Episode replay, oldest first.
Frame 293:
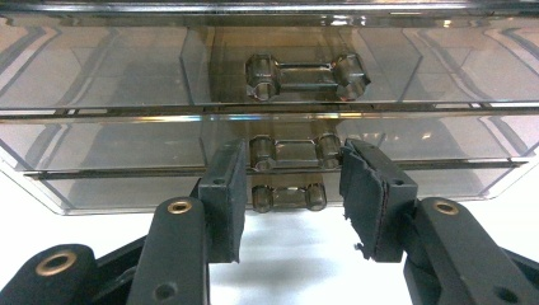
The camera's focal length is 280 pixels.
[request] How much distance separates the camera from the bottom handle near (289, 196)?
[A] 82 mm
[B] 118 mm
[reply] B
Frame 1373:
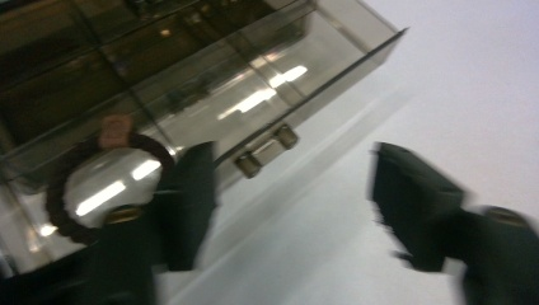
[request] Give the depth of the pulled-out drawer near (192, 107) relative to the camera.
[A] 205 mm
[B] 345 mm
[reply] A
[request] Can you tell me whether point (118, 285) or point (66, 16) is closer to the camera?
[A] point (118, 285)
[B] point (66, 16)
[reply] A
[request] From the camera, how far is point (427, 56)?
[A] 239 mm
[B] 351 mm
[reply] A
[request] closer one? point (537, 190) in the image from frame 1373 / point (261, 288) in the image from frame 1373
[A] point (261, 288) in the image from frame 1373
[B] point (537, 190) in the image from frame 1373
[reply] A
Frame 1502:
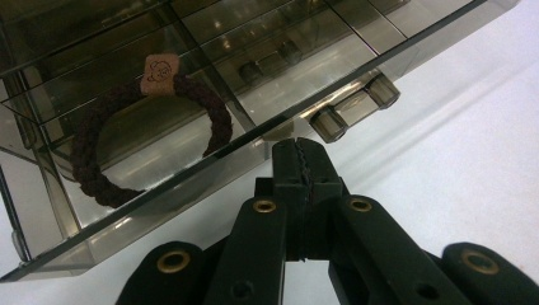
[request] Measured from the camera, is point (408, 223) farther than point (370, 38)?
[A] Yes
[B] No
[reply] B
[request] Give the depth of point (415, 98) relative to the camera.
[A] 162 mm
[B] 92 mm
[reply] A
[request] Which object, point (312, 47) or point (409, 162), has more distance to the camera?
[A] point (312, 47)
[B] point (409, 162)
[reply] A
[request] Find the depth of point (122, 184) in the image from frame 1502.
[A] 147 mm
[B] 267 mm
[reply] A
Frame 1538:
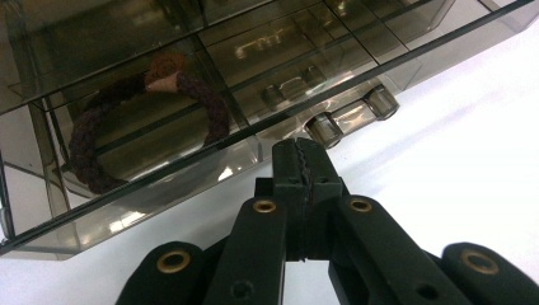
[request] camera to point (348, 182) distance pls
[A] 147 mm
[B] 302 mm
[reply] A
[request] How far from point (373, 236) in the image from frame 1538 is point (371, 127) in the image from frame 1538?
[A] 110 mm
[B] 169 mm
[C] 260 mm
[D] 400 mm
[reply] A
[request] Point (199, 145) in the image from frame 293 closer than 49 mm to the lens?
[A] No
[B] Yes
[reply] A
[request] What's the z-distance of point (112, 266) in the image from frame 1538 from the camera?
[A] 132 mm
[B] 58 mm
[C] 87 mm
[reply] A
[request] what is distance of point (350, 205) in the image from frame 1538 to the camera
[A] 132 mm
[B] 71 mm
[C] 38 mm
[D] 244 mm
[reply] B
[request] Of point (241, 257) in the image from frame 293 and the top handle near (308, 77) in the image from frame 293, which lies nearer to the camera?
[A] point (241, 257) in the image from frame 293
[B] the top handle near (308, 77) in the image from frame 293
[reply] B
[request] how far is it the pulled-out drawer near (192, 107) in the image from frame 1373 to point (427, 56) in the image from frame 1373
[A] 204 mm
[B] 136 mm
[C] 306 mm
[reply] A
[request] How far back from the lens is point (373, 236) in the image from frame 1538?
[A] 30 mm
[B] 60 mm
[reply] B
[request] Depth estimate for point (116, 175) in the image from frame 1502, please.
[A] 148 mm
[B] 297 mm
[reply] A
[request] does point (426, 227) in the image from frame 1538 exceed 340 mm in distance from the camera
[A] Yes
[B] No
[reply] B
